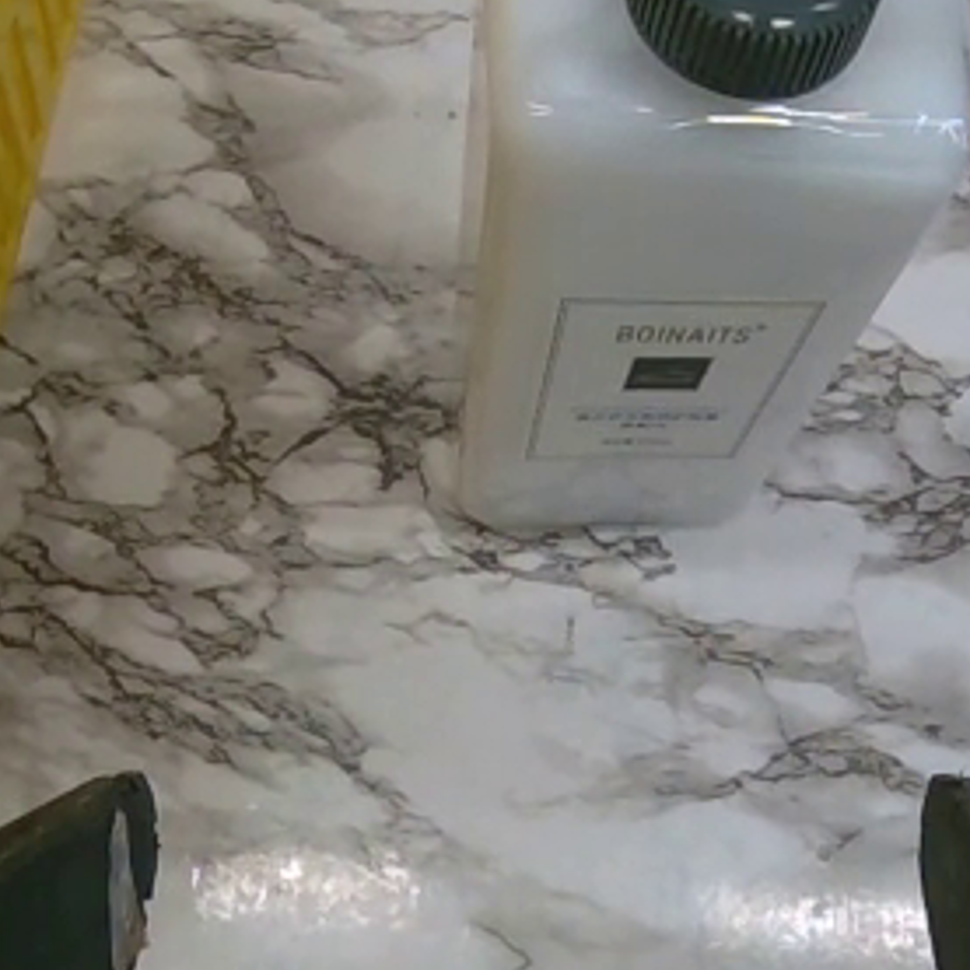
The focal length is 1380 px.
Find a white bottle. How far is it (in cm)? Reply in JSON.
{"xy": [726, 85], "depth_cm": 19.2}
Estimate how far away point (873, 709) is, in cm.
34.8
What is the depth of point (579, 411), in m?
0.28
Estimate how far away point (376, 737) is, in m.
0.33
